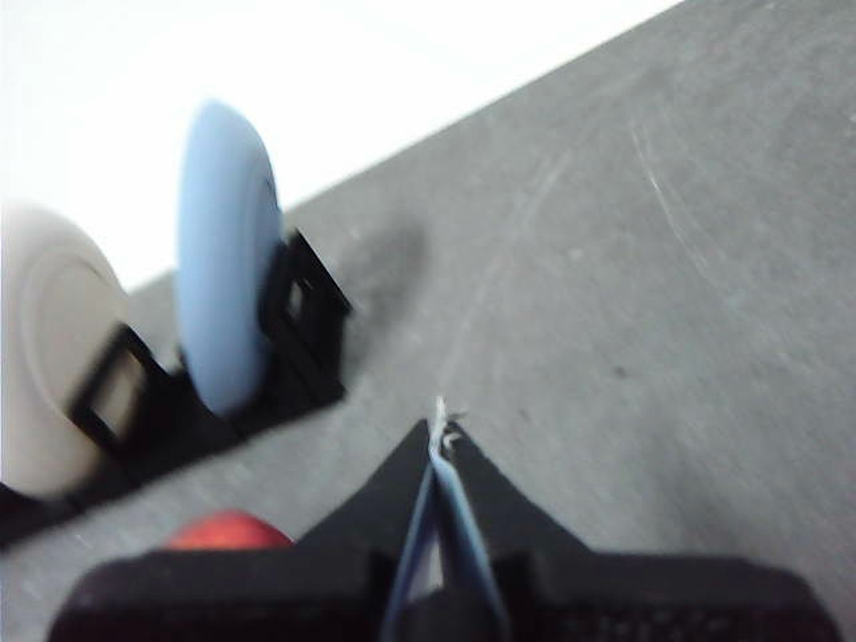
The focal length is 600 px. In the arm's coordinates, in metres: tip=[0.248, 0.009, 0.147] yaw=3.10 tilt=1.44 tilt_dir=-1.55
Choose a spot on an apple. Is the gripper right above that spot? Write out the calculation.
Apple: at (229, 534)
Where the gripper would land: below the image
Error right in the image ≈ -0.125 m
Error up in the image ≈ 0.071 m
Image right, in the arm's axes = (cos(yaw), sin(yaw)) = (cos(3.10), sin(3.10)) = (-0.999, 0.042)
Image up, in the arm's axes = (-sin(yaw), cos(yaw)) = (-0.042, -0.999)
Move = error right × image right + error up × image up = -0.125 × (-0.999, 0.042) + 0.071 × (-0.042, -0.999) = (0.122, -0.076) m
Goal = tip + move = (0.248, 0.009) + (0.122, -0.076) = (0.370, -0.067) m
Distance to move = √(0.122² + (-0.076)²) = 0.144 m
Lined up (within 0.02 m)? 0.144 ≥ 0.02, so no
